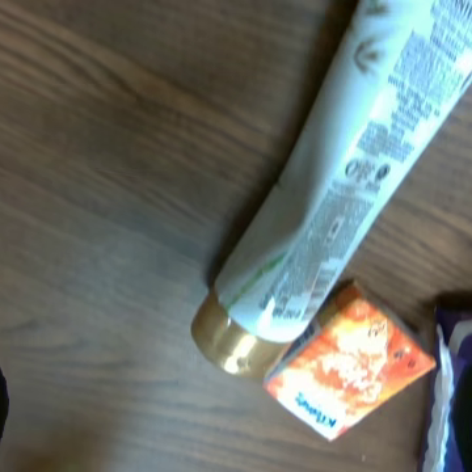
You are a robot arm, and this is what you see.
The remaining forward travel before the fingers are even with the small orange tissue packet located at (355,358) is 0.093 m.
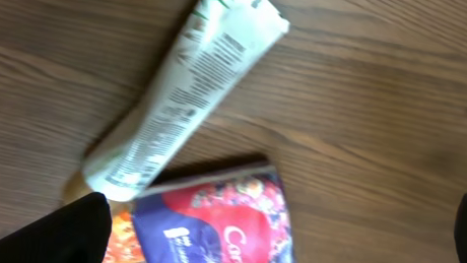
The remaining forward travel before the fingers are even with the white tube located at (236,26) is 0.160 m.
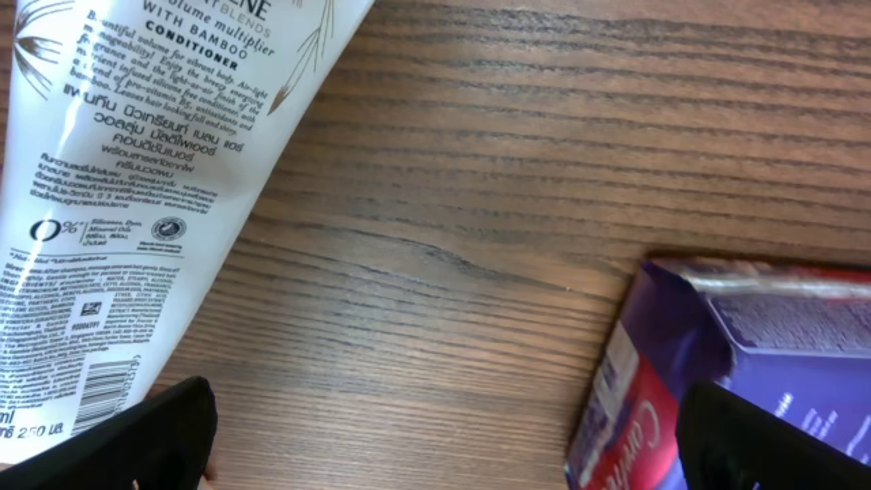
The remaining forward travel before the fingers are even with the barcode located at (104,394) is 0.028 m.
